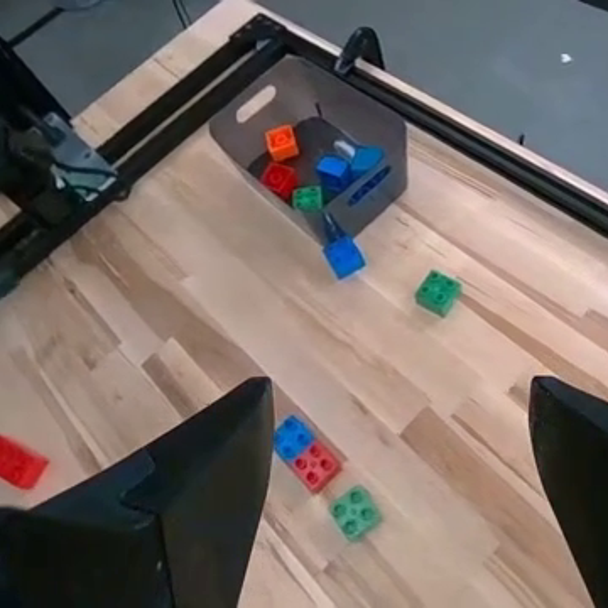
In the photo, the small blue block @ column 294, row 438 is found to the left of the gripper.
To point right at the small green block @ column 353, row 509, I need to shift 12 mm left and 256 mm down.
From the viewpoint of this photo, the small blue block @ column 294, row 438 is 483 mm away.
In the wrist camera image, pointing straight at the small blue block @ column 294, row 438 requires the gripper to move down.
